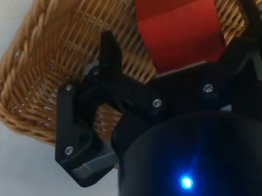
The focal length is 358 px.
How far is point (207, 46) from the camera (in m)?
0.231
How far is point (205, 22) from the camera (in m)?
0.223
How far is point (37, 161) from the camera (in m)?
0.383
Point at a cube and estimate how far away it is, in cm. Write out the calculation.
Pixel: (179, 24)
Edge pixels: (140, 35), (216, 13)
Span in the image = √((216 - 140)² + (35 - 13)²) = 79 px
Actual span ≈ 4.9 cm
Distance = focal length · actual span / span in the image = 358 · 4.9 / 79 = 22.2 cm
